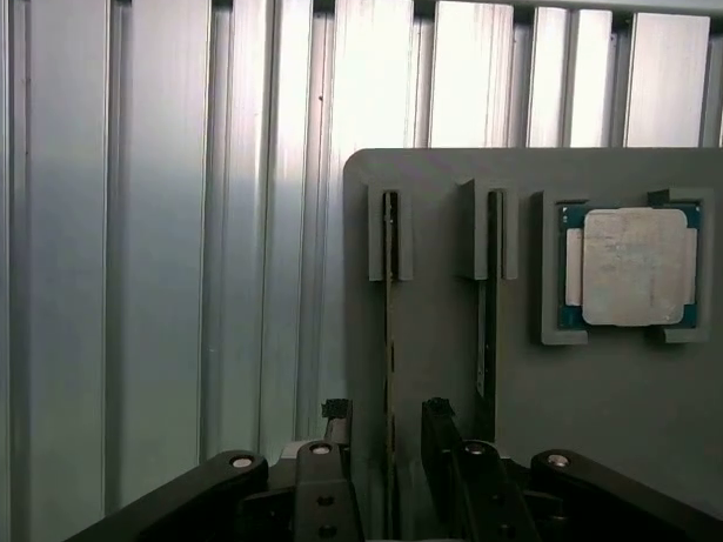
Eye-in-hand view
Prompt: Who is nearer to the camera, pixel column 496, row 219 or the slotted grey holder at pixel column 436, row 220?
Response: Pixel column 496, row 219 is closest.

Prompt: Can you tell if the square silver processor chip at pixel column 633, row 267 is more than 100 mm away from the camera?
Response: Yep

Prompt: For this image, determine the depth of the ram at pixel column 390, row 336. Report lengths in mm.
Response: Its depth is about 164 mm.

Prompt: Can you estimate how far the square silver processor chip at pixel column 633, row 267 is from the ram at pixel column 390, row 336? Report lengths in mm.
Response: About 92 mm apart.

